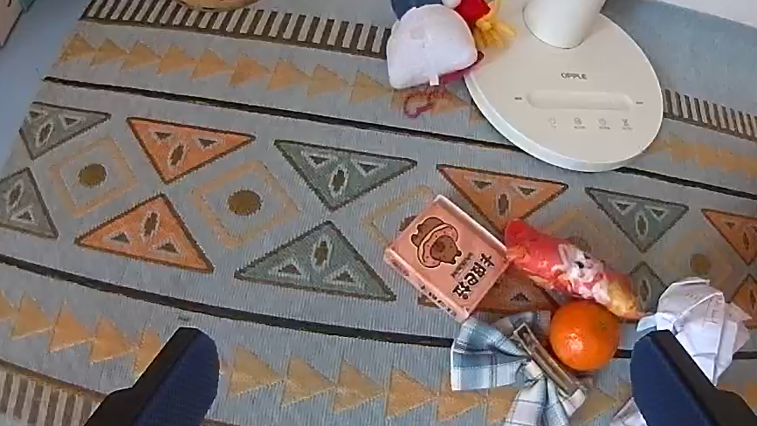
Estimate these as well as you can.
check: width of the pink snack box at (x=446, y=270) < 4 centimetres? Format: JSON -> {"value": false}
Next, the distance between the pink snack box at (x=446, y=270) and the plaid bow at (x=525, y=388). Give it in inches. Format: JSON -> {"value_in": 3.0}
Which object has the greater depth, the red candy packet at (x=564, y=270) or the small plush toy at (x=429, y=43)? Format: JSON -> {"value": "small plush toy"}
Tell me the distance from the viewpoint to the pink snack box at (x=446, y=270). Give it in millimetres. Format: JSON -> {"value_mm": 278}
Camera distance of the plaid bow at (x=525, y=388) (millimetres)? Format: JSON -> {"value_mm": 268}
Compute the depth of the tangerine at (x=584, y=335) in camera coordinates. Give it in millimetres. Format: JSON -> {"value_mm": 263}
